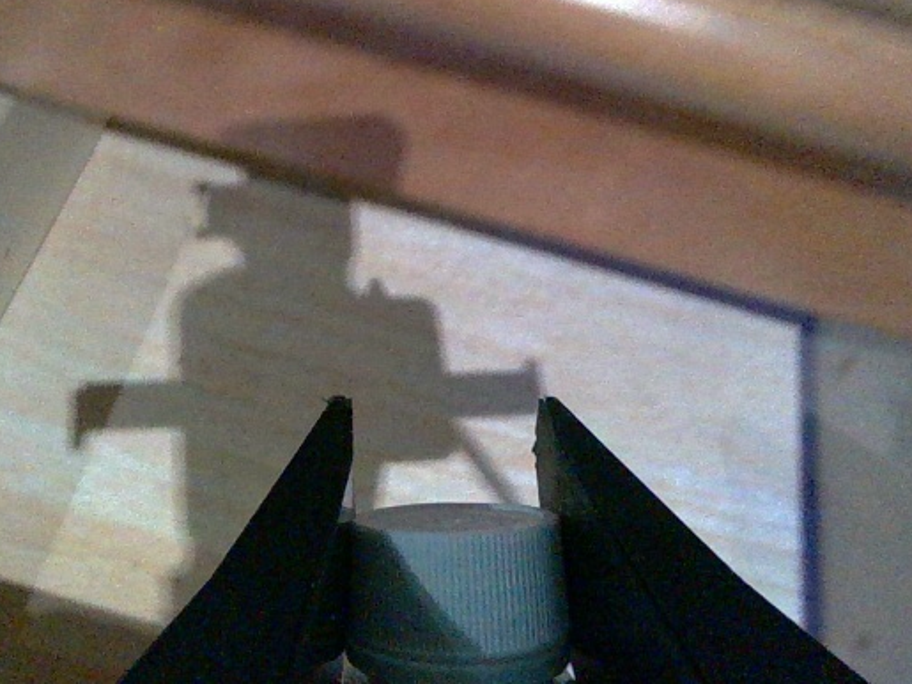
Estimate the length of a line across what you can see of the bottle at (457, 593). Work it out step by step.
True size ~ 2.4 cm
Edge pixels: (349, 593), (564, 593)
Size in the image = 564 - 349 = 215 px
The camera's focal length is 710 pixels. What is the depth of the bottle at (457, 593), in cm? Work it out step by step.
Depth = focal length * true size / size in the image = 710 * 2.4 / 215 = 7.9 cm
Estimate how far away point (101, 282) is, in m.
0.303
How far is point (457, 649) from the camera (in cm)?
7.2
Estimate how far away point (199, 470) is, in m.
0.271
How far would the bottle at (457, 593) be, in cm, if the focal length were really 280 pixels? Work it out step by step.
Depth = focal length * true size / size in the image = 280 * 2.4 / 215 = 3.1 cm
